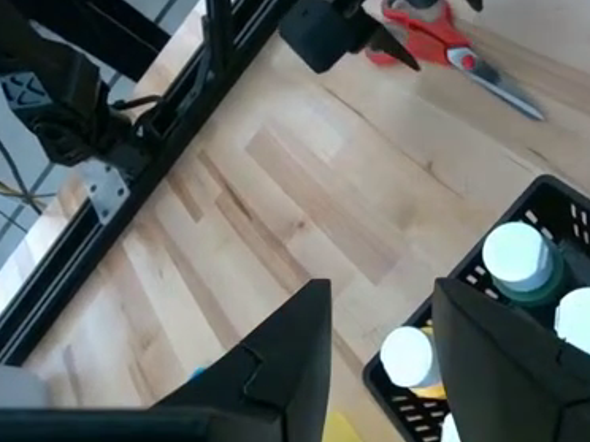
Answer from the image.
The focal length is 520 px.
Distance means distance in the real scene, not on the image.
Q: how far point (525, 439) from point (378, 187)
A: ~33.9 cm
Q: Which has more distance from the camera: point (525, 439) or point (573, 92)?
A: point (573, 92)
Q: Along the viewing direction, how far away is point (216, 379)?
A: ~6.5 cm
